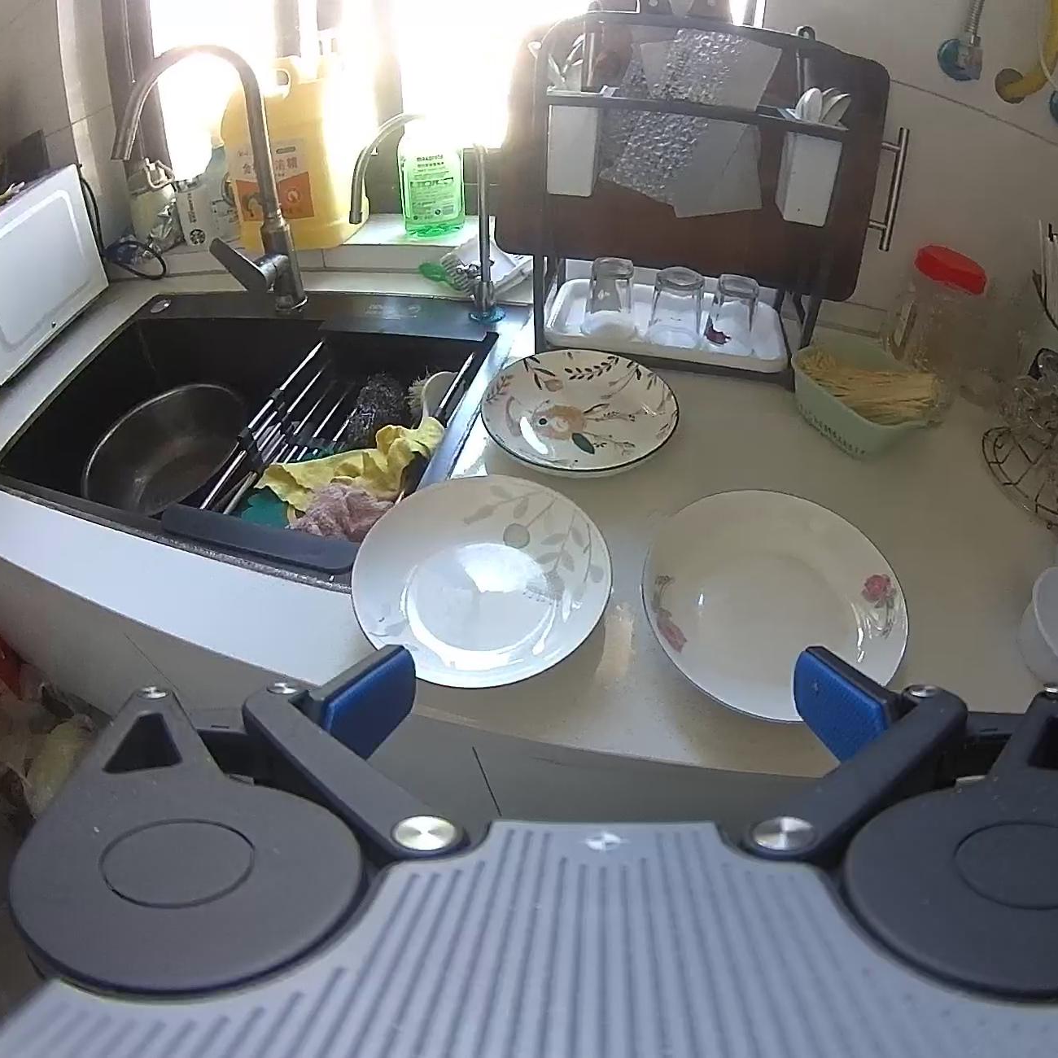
the sink z-depth (meters): 0.798
the drying rack depth from viewpoint (meters): 0.633
width of the dark-rimmed floral plate (meters): 0.185
